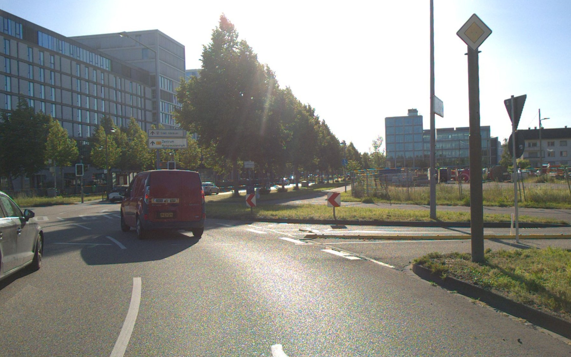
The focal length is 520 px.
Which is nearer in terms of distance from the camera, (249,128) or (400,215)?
(400,215)

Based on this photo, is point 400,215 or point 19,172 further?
point 19,172

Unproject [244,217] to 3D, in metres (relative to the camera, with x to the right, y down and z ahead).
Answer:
(-1.64, 1.47, 20.69)

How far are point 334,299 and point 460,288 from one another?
74.7 inches

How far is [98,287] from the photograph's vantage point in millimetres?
7544

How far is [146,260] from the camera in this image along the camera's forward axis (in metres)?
10.1

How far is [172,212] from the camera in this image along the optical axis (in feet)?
42.8

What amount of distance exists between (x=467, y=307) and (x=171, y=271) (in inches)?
191

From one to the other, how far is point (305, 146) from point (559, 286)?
5648 cm

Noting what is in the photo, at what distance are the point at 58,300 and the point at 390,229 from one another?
10950mm

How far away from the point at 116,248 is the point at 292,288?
19.9 ft

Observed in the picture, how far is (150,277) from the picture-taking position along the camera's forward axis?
8.27 meters

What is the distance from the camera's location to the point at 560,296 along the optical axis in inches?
229

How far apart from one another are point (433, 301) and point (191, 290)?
325cm

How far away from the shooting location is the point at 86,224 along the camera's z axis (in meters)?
20.2

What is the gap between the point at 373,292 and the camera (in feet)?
23.3

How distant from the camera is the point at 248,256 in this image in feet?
34.2

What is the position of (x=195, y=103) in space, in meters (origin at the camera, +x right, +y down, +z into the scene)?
(-7.09, -5.59, 40.82)

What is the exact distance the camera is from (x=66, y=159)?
58914 mm

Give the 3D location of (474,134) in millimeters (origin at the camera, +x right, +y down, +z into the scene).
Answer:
(3059, -679, 8299)

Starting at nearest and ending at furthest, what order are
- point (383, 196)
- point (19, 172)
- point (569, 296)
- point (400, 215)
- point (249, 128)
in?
point (569, 296)
point (400, 215)
point (383, 196)
point (249, 128)
point (19, 172)

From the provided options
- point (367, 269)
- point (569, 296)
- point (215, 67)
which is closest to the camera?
point (569, 296)

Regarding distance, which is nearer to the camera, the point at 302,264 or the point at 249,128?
the point at 302,264
